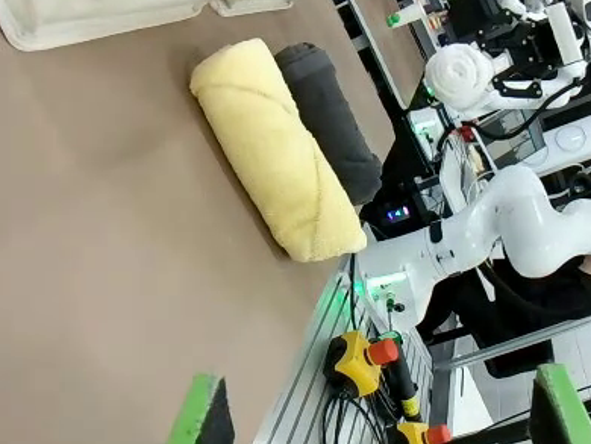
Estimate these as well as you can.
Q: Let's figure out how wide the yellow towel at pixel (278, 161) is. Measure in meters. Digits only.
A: 0.076
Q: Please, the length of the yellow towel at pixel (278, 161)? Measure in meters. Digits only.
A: 0.210
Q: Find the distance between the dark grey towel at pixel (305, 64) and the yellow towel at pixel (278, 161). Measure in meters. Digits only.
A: 0.187
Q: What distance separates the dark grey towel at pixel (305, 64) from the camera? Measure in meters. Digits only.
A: 0.608
